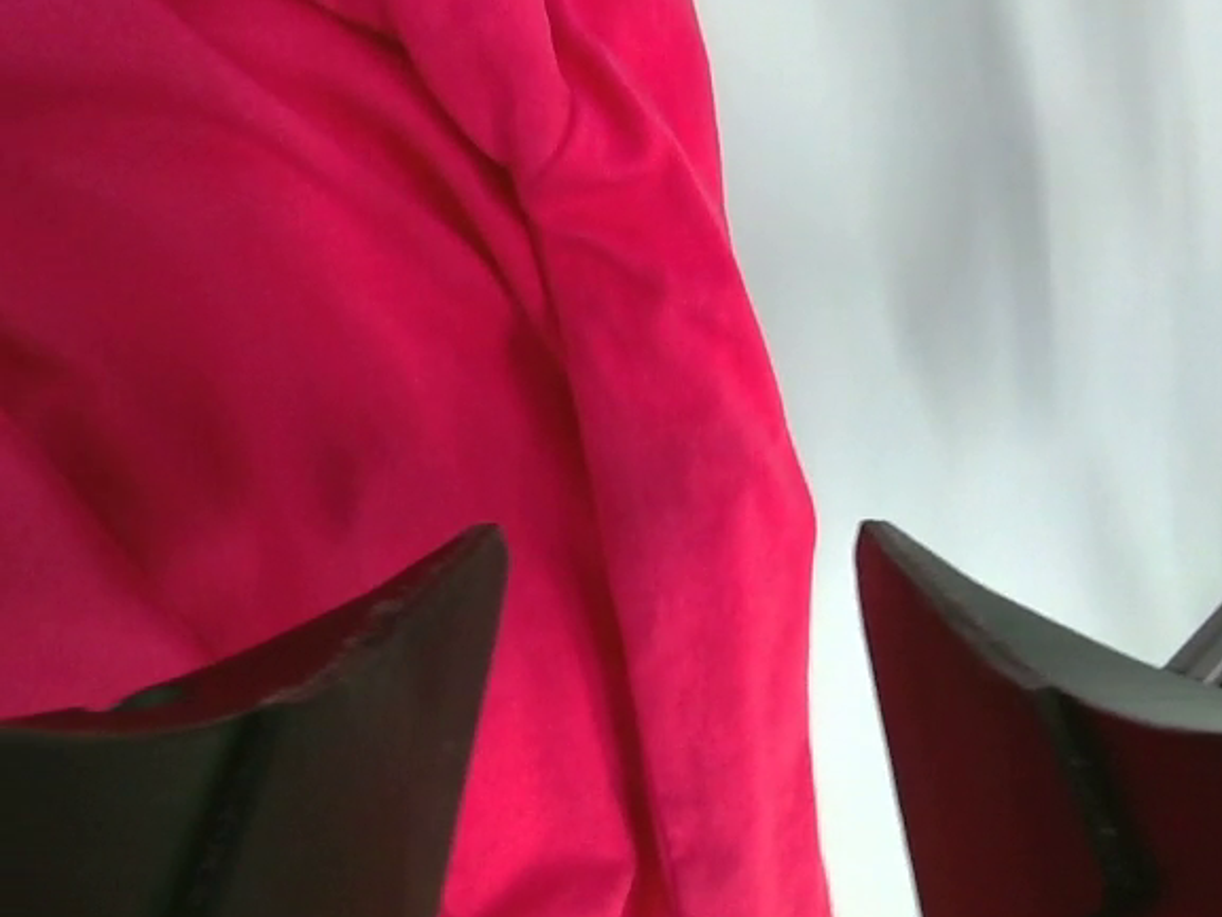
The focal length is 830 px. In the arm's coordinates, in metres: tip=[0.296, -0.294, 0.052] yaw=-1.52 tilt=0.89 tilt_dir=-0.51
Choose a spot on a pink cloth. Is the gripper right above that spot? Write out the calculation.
Pink cloth: at (369, 276)
Where the gripper would land: (605, 516)
Gap right in the image ≈ -0.043 m
Gap up in the image ≈ 0.048 m
Image right, in the arm's axes = (cos(yaw), sin(yaw)) = (cos(-1.52), sin(-1.52)) = (0.051, -0.999)
Image up, in the arm's axes = (-sin(yaw), cos(yaw)) = (0.999, 0.051)
Move = gap right × image right + gap up × image up = -0.043 × (0.051, -0.999) + 0.048 × (0.999, 0.051) = (0.046, 0.045) m
New position = tip + move = (0.296, -0.294) + (0.046, 0.045) = (0.342, -0.249) m
Length of the move = √(0.046² + 0.045²) = 0.064 m
Lined up (within 0.02 m)? 0.064 ≥ 0.02, so no
